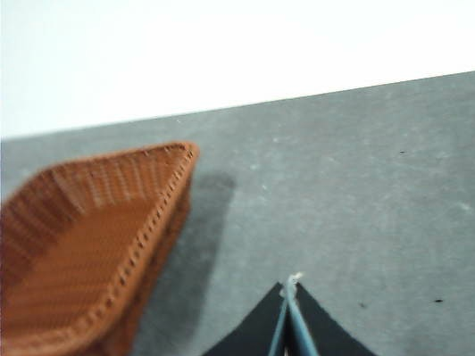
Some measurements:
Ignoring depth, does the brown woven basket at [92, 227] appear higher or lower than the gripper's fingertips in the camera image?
Higher
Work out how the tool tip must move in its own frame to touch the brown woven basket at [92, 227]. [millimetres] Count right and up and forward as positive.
[-219, -103, 293]
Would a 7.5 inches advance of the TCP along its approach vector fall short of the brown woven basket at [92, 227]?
Yep
